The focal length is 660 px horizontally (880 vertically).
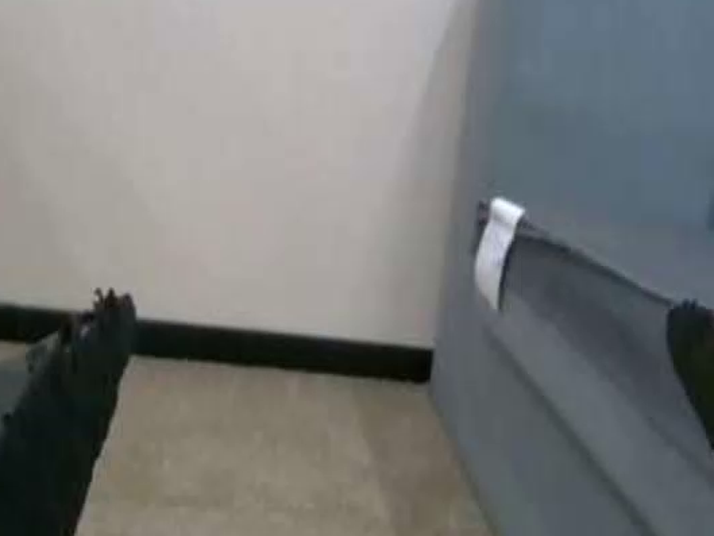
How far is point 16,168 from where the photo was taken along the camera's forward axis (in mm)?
993

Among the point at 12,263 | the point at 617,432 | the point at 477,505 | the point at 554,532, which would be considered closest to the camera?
the point at 617,432

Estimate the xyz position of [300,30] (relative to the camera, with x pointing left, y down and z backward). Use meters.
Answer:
(0.088, -0.274, -1.036)

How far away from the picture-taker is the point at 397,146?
3.575 feet

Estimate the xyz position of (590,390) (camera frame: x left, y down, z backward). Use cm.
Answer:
(-20.8, 8.3, -58.4)

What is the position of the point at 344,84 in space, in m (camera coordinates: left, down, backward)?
(0.020, -0.217, -1.060)

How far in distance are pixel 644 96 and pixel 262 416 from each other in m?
0.653

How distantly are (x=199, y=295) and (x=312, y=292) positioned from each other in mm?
185

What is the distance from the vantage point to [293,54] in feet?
3.411

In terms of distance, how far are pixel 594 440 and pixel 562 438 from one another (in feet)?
0.208

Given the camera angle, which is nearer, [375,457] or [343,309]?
[375,457]

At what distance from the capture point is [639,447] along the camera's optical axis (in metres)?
0.513

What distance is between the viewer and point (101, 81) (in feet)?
3.274

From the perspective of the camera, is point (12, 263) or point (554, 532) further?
point (12, 263)

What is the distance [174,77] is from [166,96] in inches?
0.98

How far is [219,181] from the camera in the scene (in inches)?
41.30

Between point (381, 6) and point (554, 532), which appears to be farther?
point (381, 6)

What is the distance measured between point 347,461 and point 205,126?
1.468 feet

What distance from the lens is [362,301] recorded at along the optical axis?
112.2cm

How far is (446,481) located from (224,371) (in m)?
0.384

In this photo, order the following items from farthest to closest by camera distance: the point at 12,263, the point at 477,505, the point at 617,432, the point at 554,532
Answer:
the point at 12,263, the point at 477,505, the point at 554,532, the point at 617,432

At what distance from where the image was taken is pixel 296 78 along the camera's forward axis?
104.6cm

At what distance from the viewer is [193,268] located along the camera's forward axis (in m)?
1.061
